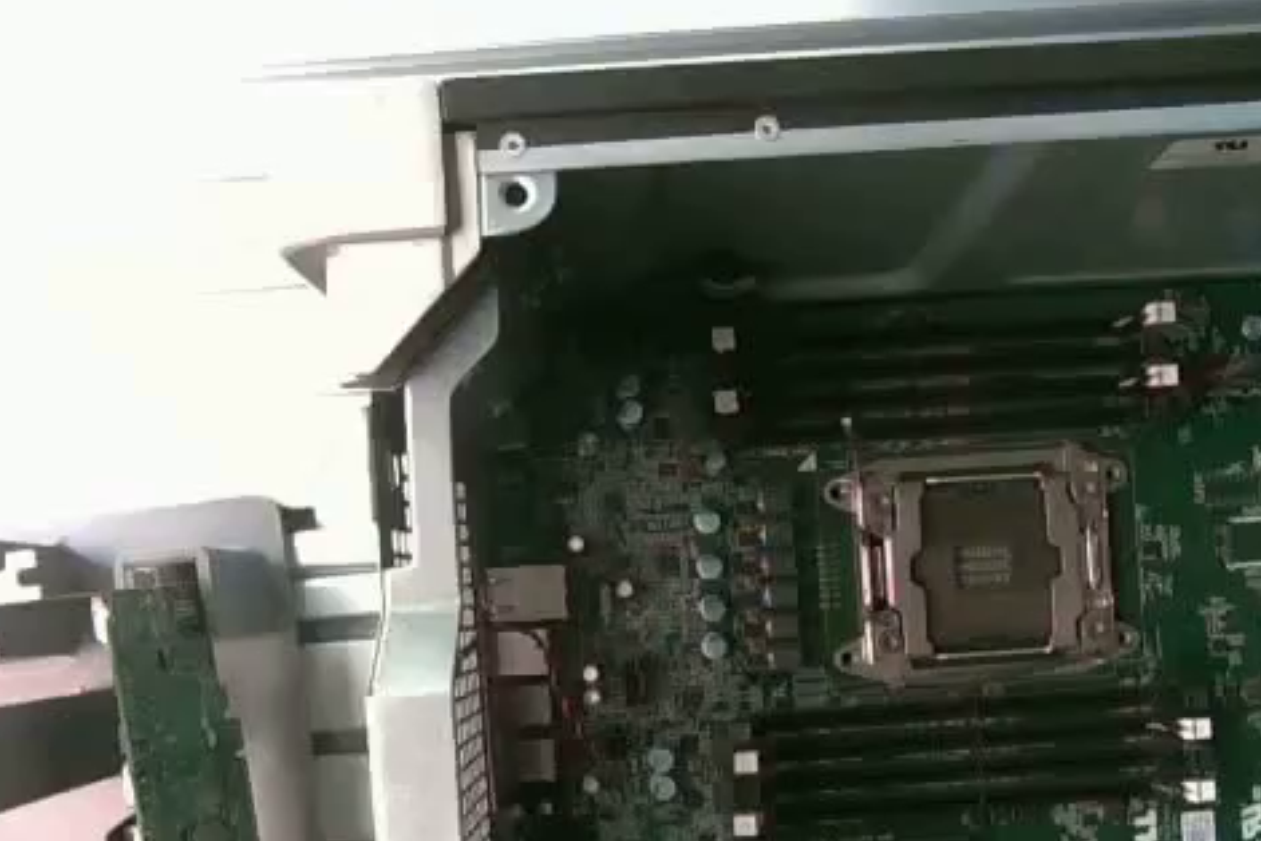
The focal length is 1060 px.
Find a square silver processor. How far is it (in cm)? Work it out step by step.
Location: (986, 555)
Opposite edges: (860, 575), (1108, 552)
Size in pixels = √((1108 − 860)² + (575 − 552)²) = 249 px
Actual size ≈ 8.4 cm
Distance = focal length × actual size ÷ size in pixels = 1060 × 8.4 ÷ 249 = 35.8 cm
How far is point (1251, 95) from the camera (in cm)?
21.8
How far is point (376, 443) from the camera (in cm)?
22.0
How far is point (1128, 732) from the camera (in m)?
0.35
